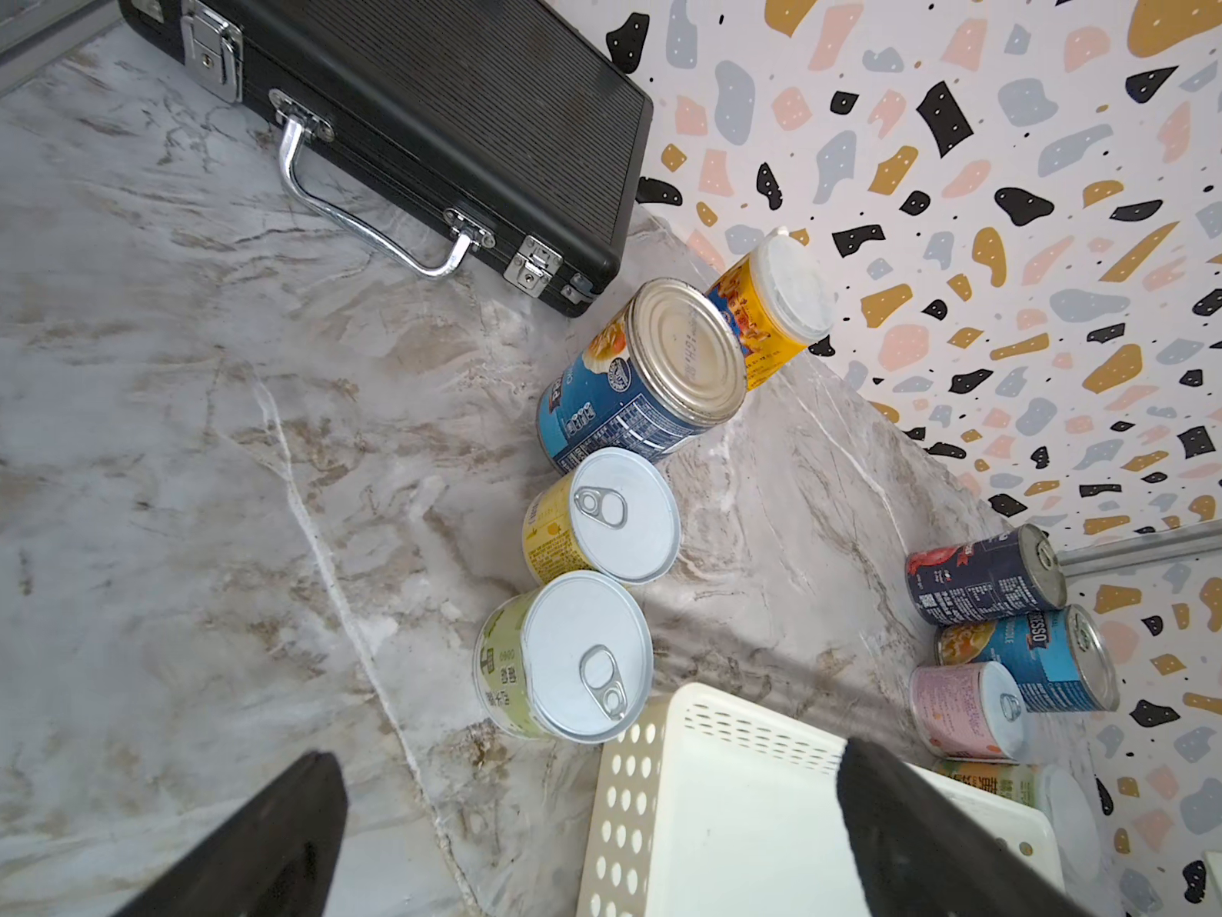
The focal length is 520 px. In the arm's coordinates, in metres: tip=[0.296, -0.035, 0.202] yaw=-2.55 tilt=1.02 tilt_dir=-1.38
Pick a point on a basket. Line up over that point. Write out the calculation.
Basket: pixel (717, 841)
Going straight down, the gripper lands at: (371, 753)
Gap right in the picture ≈ 0.211 m
Gap up in the picture ≈ -0.049 m
Picture right, in the arm's axes = (cos(yaw), sin(yaw)) = (cos(-2.55), sin(-2.55)) = (-0.830, -0.558)
Picture up, in the arm's axes = (-sin(yaw), cos(yaw)) = (0.558, -0.830)
Move = gap right × picture right + gap up × picture up = 0.211 × (-0.830, -0.558) + (-0.049) × (0.558, -0.830) = (-0.202, -0.077) m
Target = tip + move = (0.296, -0.035) + (-0.202, -0.077) = (0.094, -0.112) m
Distance to move = √((-0.202)² + (-0.077)²) = 0.216 m
Already lined up (within 0.02 m)? 0.216 ≥ 0.02, so no
